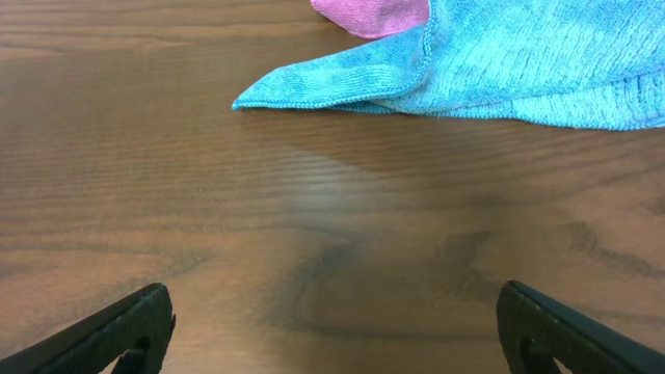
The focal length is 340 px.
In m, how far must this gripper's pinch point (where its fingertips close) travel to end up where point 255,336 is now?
0.091

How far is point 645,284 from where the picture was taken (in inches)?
6.88

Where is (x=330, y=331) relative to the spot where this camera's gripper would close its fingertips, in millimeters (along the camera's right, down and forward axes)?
(1, 38, 73)

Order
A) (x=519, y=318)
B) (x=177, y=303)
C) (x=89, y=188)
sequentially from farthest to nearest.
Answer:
(x=89, y=188) → (x=177, y=303) → (x=519, y=318)

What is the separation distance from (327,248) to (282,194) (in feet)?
0.143

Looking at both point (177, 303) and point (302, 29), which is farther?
point (302, 29)

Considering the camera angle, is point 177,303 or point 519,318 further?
point 177,303

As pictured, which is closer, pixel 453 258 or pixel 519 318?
pixel 519 318

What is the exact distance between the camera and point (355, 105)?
0.232 meters

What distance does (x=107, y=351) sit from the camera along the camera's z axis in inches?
2.73

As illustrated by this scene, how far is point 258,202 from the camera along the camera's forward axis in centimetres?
20.2

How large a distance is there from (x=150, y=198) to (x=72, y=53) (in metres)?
0.163

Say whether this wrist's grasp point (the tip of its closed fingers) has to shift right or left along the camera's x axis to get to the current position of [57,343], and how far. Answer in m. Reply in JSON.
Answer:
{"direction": "left", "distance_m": 0.050}

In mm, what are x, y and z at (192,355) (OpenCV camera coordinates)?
(-67, 83, 164)

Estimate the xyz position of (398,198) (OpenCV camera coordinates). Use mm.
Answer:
(41, 8, 201)

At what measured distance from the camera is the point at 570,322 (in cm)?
6.9

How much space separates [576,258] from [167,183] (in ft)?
0.788

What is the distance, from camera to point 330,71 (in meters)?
0.227

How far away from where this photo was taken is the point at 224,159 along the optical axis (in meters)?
0.217

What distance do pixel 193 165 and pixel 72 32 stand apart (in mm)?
185

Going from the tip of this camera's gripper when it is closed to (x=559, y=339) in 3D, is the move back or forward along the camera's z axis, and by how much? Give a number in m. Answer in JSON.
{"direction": "back", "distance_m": 0.024}

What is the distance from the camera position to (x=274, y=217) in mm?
197

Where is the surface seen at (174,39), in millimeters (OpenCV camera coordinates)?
(-127, -119, 273)

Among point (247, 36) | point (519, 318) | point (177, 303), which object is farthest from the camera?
point (247, 36)

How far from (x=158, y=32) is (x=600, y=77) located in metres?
0.333

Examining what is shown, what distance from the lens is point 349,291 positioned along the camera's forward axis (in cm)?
17.7

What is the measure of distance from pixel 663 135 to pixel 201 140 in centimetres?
30.3
